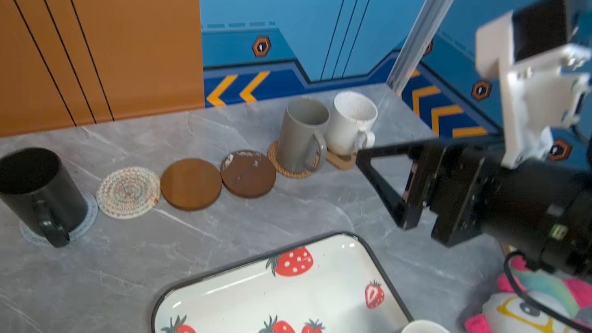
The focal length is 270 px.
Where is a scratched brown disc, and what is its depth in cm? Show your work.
Position in the image: (248, 170)
Opposite edges: (221, 174), (276, 174)
Size in pixels = 276 - 221 = 55 px
True size: about 10.6 cm
Depth = focal length * true size / size in pixels = 270 * 10.6 / 55 = 52.0 cm
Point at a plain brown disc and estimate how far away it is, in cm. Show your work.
Position in the image: (191, 183)
Opposite edges: (161, 184), (221, 184)
Size in pixels = 221 - 161 = 60 px
True size: about 10.6 cm
Depth = focal length * true size / size in pixels = 270 * 10.6 / 60 = 47.7 cm
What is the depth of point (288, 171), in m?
0.555
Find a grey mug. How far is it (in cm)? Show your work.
Position in the image: (299, 136)
Opposite edges: (281, 131), (324, 139)
Size in pixels = sqrt((324 - 281)^2 + (139 - 131)^2) = 44 px
True size: about 8.1 cm
Depth = focal length * true size / size in pixels = 270 * 8.1 / 44 = 49.7 cm
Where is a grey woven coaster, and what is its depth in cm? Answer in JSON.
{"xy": [28, 236], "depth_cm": 41.3}
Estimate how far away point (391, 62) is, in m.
0.805
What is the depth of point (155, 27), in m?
0.502
